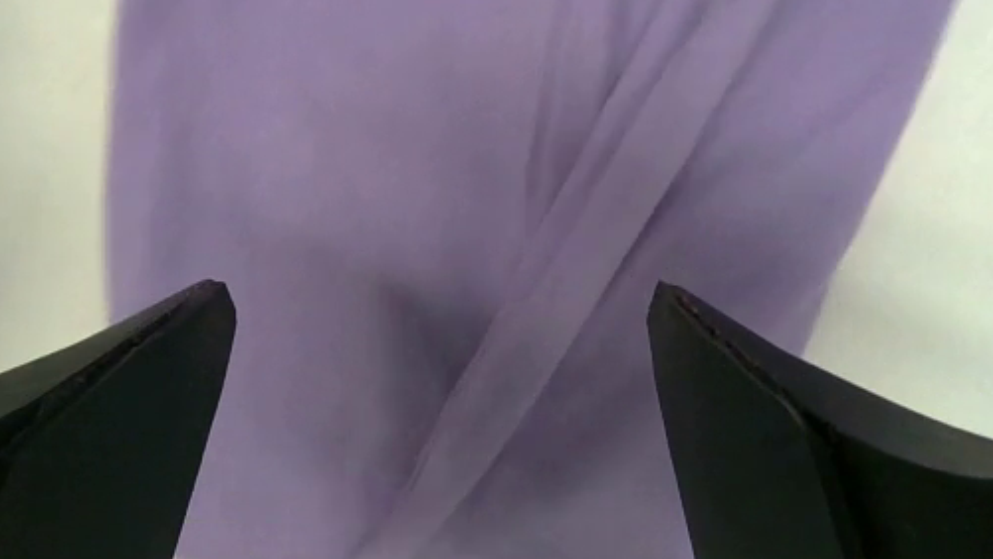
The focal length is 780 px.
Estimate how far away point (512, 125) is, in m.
0.213
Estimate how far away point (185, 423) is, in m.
0.127
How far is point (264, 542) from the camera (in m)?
0.260
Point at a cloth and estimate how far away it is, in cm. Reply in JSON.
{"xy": [518, 26], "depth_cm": 20.7}
